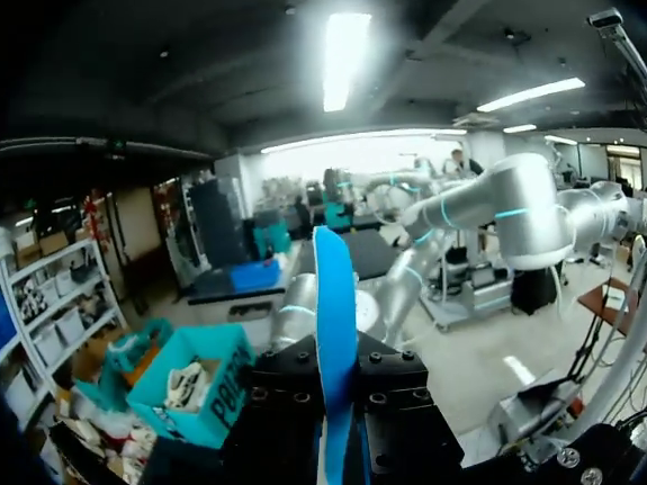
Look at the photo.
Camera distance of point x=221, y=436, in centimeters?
40.9 centimeters
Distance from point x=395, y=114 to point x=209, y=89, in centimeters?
356.2 centimeters
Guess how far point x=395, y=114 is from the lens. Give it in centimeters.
425.9 centimeters
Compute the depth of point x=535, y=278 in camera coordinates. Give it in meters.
1.434 meters
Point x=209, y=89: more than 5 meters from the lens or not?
nope
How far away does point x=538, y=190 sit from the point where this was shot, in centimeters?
23.6 centimeters
